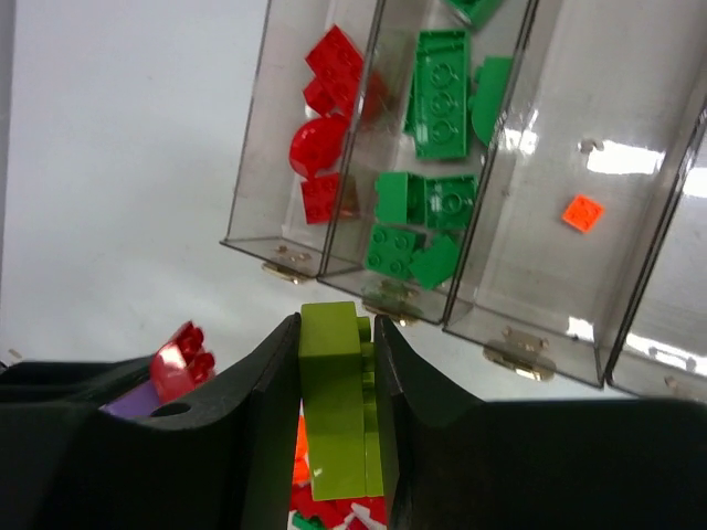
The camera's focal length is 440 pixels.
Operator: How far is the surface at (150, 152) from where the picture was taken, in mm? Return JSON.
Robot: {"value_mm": 416}
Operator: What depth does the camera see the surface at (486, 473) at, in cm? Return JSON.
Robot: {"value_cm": 3.3}
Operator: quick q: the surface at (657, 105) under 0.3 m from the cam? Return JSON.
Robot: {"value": true}
